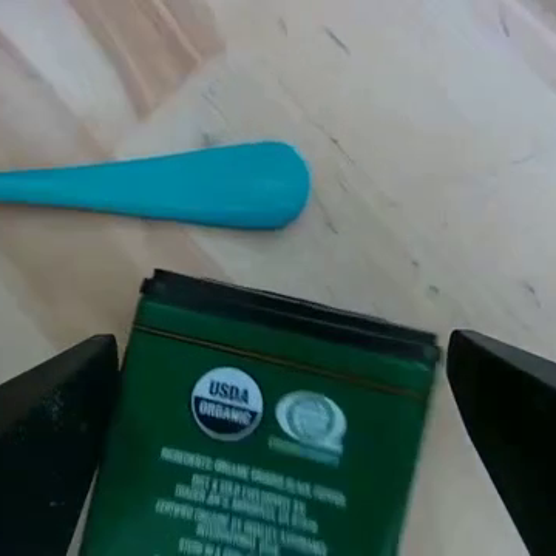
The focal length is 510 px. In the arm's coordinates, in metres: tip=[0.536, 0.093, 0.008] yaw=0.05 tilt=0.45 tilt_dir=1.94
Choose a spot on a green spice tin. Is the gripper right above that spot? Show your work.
Green spice tin: at (266, 425)
Spot straight below the gripper: (297, 360)
Gap right in the image ≈ -0.004 m
Gap up in the image ≈ -0.010 m
Image right, in the arm's axes = (cos(yaw), sin(yaw)) = (cos(0.05), sin(0.05)) = (0.999, 0.050)
Image up, in the arm's axes = (-sin(yaw), cos(yaw)) = (-0.050, 0.999)
Move = gap right × image right + gap up × image up = -0.004 × (0.999, 0.050) + (-0.010) × (-0.050, 0.999) = (-0.003, -0.010) m
Target = tip + move = (0.536, 0.093) + (-0.003, -0.010) = (0.533, 0.083) m
Length of the move = √((-0.003)² + (-0.010)²) = 0.010 m
Lined up (within 0.02 m)? 0.010 < 0.02, so yes
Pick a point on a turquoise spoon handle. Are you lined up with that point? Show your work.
Turquoise spoon handle: at (88, 186)
Spot straight below the gripper: (297, 360)
Gap right in the image ≈ -0.051 m
Gap up in the image ≈ 0.042 m
Image right, in the arm's axes = (cos(yaw), sin(yaw)) = (cos(0.05), sin(0.05)) = (0.999, 0.050)
Image up, in the arm's axes = (-sin(yaw), cos(yaw)) = (-0.050, 0.999)
Move = gap right × image right + gap up × image up = -0.051 × (0.999, 0.050) + 0.042 × (-0.050, 0.999) = (-0.053, 0.039) m
Target = tip + move = (0.536, 0.093) + (-0.053, 0.039) = (0.483, 0.132) m
Length of the move = √((-0.053)² + 0.039²) = 0.066 m
Lined up (within 0.02 m)? 0.066 ≥ 0.02, so no
